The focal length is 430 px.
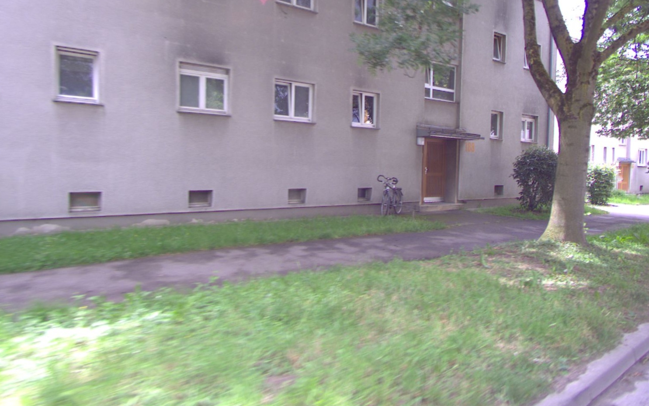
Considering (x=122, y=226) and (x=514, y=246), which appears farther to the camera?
(x=122, y=226)

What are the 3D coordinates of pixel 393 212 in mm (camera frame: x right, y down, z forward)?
(2053, 260, 12911)

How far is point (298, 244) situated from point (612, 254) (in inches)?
195

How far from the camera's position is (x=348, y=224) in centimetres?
960

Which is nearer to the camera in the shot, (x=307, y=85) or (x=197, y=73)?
(x=197, y=73)

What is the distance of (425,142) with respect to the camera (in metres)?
14.3

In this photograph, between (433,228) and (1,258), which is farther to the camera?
(433,228)

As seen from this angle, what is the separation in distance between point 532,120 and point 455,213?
7.13 metres

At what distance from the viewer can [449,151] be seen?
14876 mm

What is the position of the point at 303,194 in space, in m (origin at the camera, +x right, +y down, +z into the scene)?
(-0.56, -0.24, 11.52)

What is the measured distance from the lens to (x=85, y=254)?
6305 millimetres

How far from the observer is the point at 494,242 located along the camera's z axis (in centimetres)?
862

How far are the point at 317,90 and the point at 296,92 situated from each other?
545 millimetres

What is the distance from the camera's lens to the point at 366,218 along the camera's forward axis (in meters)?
10.6

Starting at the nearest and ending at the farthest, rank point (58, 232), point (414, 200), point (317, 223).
1. point (58, 232)
2. point (317, 223)
3. point (414, 200)

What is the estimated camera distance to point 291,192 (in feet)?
37.1

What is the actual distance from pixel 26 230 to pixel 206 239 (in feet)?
11.5

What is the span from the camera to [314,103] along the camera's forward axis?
444 inches

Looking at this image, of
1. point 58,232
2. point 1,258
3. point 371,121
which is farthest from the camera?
point 371,121

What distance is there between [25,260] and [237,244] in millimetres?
2952

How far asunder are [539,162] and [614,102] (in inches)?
142

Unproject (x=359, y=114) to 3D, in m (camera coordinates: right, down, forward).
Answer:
(1.03, -2.43, 12.31)

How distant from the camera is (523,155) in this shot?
1472cm
